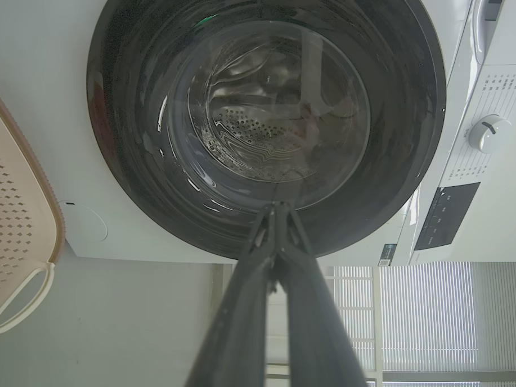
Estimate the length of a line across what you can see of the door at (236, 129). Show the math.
Physical size ≈ 49.3 cm
Edges: (93, 129), (441, 129)
Apparent size = 441 − 93 = 348 px
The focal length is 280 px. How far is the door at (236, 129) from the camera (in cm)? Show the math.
Depth = focal length × physical size / apparent size = 280 × 49.3 / 348 = 39.7 cm
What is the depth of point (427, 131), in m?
0.374
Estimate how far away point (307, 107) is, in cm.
44.3
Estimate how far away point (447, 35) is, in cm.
34.2
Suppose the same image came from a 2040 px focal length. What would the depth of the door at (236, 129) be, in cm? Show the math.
Depth = focal length × physical size / apparent size = 2040 × 49.3 / 348 = 289.0 cm
